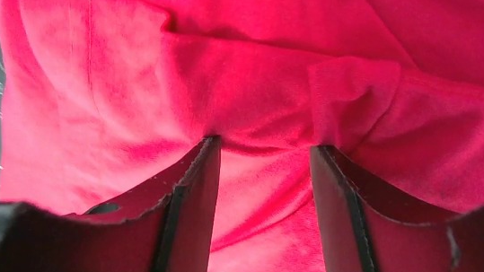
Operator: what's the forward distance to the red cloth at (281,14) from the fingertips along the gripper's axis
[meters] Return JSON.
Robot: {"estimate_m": 0.019}
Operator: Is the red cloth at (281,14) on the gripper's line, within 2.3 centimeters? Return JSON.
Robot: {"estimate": false}
